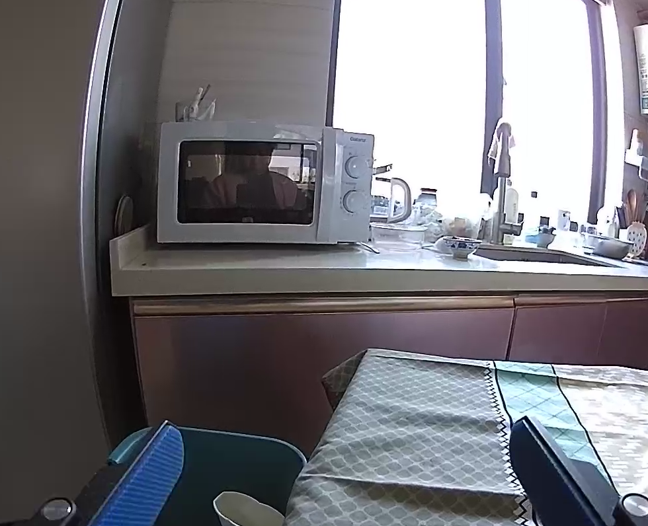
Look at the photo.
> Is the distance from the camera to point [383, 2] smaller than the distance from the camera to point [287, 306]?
No.
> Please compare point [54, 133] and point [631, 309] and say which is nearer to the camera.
point [54, 133]
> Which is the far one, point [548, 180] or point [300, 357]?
point [548, 180]
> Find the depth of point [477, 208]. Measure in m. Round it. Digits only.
1.26
